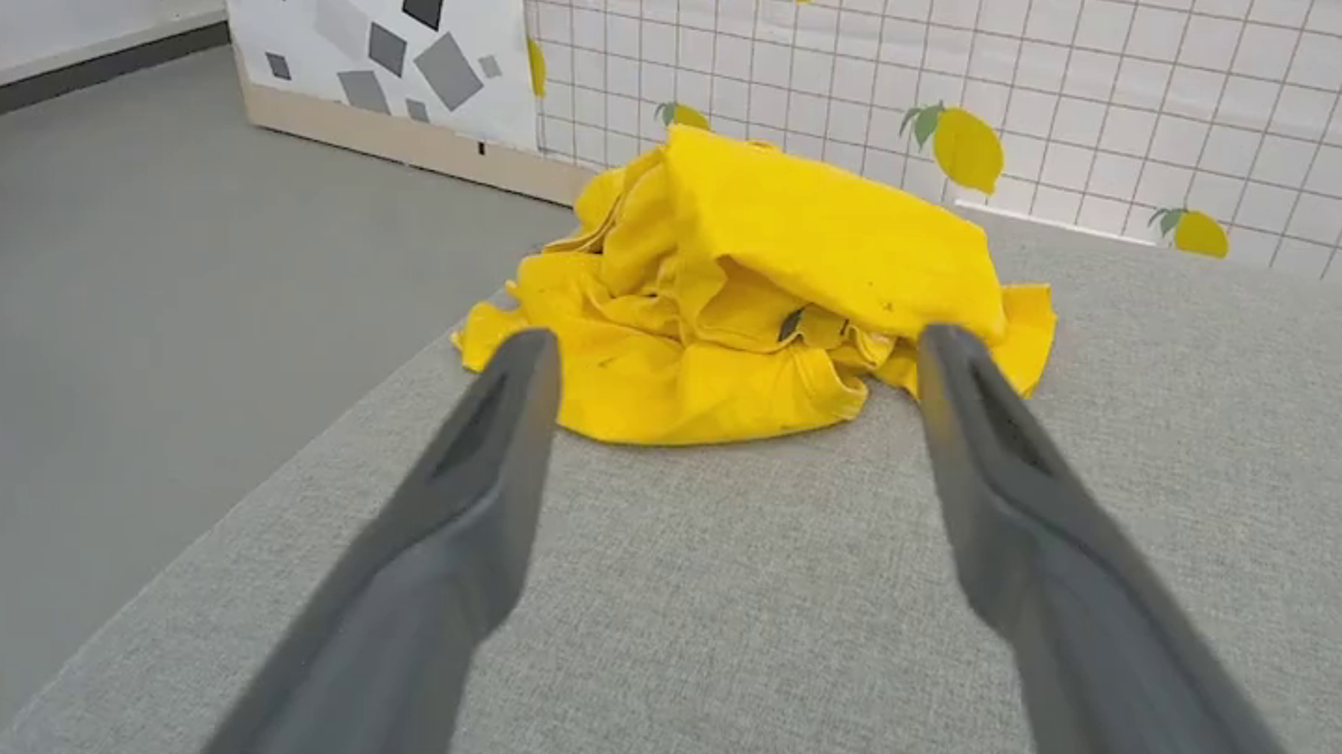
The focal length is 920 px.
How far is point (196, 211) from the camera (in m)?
1.262
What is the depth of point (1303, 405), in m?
0.365
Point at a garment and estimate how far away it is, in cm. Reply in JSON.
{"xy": [754, 297], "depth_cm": 34.9}
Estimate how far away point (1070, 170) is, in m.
0.977
